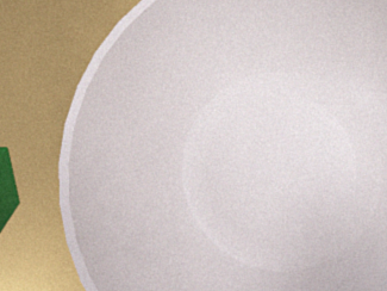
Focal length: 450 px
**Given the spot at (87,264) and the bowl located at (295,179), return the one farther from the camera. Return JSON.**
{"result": "bowl located at (295,179)"}

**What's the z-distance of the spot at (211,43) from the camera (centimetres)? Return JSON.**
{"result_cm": 15.8}

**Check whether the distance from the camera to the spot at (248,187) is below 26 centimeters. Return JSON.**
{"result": true}

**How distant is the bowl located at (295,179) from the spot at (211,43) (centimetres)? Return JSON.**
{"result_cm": 5.8}

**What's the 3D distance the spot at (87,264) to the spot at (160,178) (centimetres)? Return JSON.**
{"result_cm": 4.1}

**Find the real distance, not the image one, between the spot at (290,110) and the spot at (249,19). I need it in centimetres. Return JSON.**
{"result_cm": 3.7}

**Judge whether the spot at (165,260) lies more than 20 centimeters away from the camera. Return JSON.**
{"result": false}

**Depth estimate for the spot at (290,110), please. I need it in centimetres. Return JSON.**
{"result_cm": 16.5}

